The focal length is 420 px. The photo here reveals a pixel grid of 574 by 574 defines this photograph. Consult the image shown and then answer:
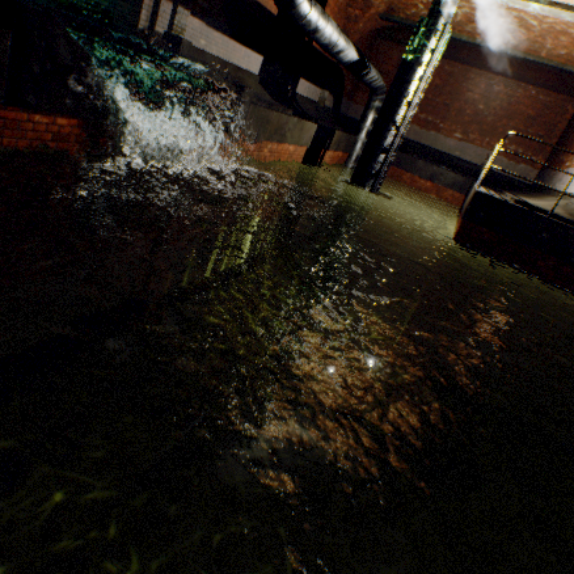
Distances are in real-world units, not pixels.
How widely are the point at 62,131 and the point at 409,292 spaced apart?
1362 cm

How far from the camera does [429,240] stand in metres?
19.5

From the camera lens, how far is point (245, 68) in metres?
11.5

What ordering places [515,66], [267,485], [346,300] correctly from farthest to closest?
[515,66] → [346,300] → [267,485]

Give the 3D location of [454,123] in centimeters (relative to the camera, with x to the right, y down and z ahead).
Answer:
(787, -777, 1986)

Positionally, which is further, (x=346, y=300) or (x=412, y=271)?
(x=412, y=271)

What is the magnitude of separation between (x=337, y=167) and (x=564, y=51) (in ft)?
25.6

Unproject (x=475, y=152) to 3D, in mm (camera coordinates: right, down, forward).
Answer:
(8801, -6359, 19850)

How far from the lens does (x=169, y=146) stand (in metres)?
7.08

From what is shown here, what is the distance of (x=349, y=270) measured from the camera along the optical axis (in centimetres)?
1783

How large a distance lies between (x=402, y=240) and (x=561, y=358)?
11068mm

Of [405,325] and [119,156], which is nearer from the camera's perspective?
[119,156]

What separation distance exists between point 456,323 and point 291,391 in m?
4.22

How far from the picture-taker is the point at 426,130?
2035cm

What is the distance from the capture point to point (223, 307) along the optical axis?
10.4 metres

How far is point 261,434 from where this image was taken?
8039 millimetres

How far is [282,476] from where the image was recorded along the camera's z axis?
7.44 meters

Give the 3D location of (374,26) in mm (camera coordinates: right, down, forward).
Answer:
(3475, -10459, 16421)

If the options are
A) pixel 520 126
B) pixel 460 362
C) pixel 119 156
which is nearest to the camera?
pixel 119 156

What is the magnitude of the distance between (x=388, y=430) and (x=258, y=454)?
121 inches

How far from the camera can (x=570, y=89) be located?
17363 millimetres

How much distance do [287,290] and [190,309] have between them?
4.39 meters

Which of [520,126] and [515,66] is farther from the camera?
[520,126]
